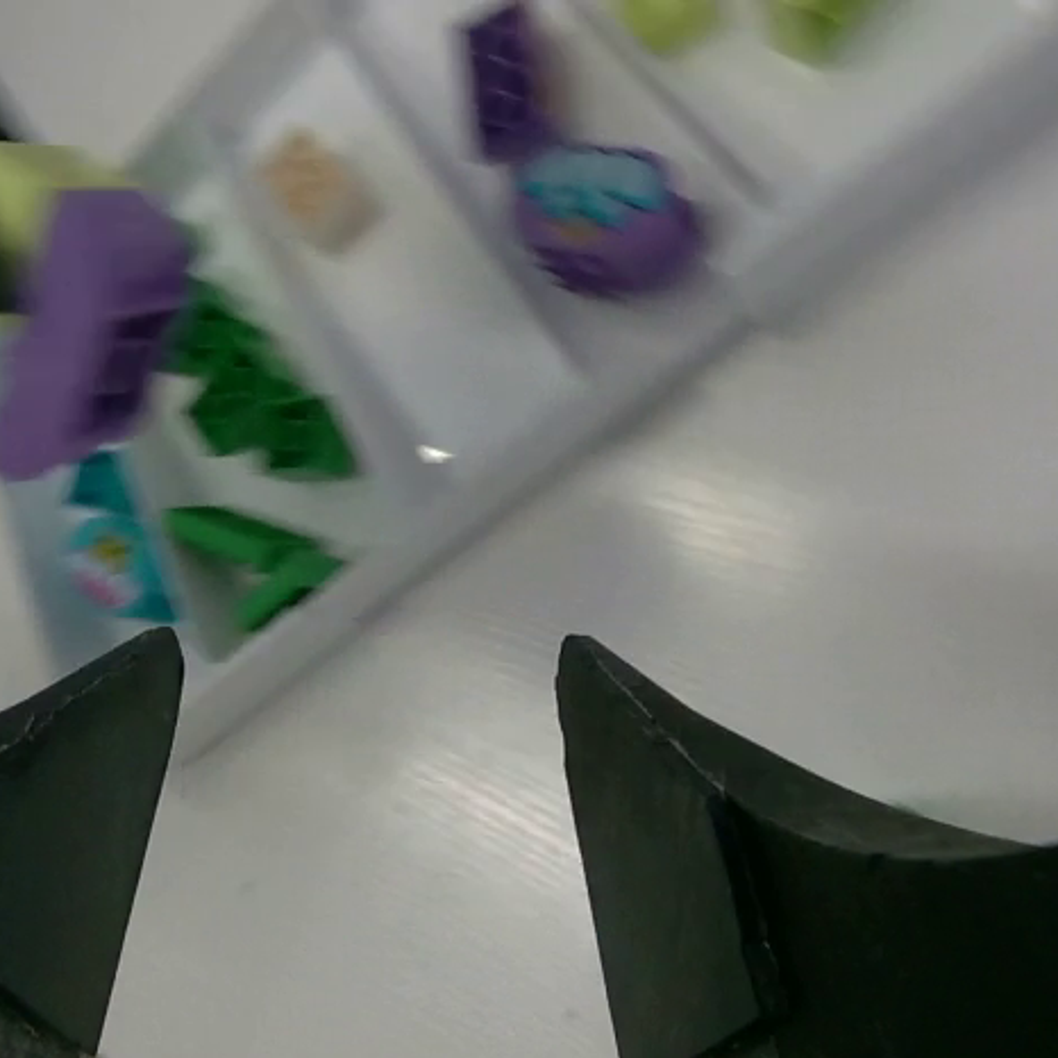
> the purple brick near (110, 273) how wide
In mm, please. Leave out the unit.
27
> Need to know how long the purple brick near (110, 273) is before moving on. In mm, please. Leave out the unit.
59
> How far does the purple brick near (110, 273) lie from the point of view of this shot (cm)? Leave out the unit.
16.6
